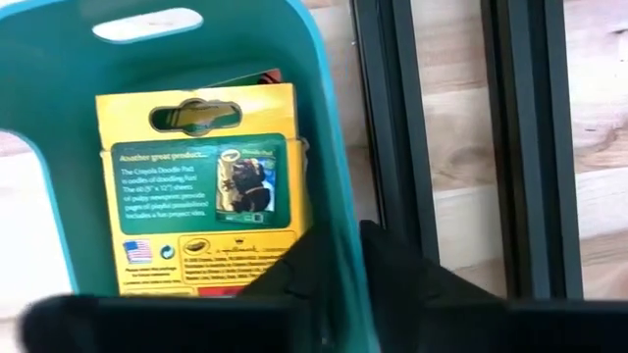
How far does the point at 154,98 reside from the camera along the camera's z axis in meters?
0.104

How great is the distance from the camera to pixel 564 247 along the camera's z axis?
129 mm

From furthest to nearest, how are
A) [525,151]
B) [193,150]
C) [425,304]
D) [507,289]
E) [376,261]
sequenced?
[507,289]
[525,151]
[193,150]
[376,261]
[425,304]

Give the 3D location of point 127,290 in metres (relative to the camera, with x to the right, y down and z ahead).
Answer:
(-0.064, 0.039, 0.109)

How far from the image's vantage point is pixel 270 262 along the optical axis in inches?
4.27

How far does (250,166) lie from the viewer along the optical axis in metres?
0.106

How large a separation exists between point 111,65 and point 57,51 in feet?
0.071

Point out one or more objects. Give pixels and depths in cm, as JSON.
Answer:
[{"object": "yellow-and-green crayon box", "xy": [201, 186], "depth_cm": 10.7}]

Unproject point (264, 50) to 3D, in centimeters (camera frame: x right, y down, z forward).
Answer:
(-2.0, -5.2, 13.1)

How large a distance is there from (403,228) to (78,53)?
0.144 m

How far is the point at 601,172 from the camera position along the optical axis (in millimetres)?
142

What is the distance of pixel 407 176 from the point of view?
0.138 meters

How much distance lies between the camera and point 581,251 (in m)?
0.145

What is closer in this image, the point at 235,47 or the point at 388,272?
the point at 388,272

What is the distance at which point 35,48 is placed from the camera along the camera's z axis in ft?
0.345

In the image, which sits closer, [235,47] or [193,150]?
[193,150]

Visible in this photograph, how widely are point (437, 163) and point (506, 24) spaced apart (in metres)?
0.060

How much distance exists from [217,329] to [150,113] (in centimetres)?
8.9
